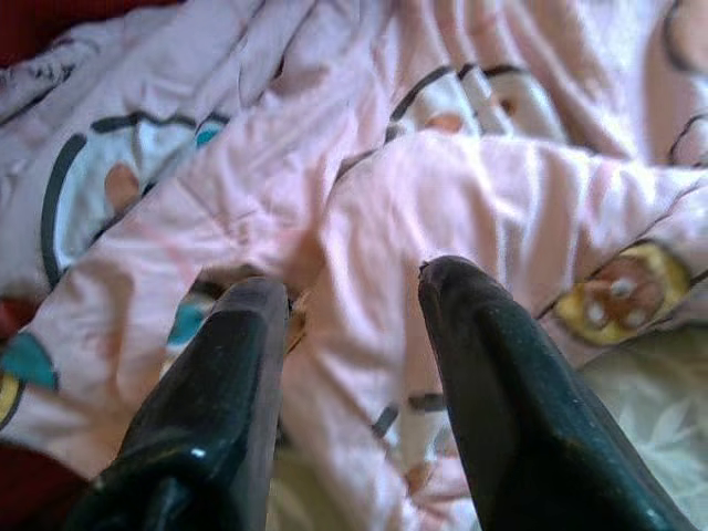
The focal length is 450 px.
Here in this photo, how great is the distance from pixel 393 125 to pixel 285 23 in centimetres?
14.9

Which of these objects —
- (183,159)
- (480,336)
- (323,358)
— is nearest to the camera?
(480,336)

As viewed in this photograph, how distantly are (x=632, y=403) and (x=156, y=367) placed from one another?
317mm

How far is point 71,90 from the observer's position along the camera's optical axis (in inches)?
13.83

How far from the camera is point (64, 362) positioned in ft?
1.013

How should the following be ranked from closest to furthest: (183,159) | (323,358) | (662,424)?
(323,358), (662,424), (183,159)

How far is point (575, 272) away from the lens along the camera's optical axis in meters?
0.264

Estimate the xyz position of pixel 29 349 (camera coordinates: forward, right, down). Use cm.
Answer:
(30.8, -22.0, 5.9)

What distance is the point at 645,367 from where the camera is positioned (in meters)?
0.304

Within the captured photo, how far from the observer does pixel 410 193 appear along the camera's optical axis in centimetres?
25.5

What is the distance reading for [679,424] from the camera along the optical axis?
0.288m

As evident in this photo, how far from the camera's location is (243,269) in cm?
26.9

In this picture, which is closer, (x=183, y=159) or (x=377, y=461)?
(x=377, y=461)

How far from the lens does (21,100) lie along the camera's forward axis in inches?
13.53

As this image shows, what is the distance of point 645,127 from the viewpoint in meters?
0.383

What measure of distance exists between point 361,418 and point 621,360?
0.641ft

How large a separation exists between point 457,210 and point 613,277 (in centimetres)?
10.2

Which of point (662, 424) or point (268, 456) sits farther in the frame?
point (662, 424)

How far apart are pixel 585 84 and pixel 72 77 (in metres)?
0.435

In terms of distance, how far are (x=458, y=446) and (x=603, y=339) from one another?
22.8cm

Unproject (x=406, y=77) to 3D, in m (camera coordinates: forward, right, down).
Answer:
(0.430, 0.057, -0.181)

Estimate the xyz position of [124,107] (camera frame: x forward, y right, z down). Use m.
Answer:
(0.346, -0.175, -0.122)

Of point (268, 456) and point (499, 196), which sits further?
point (499, 196)
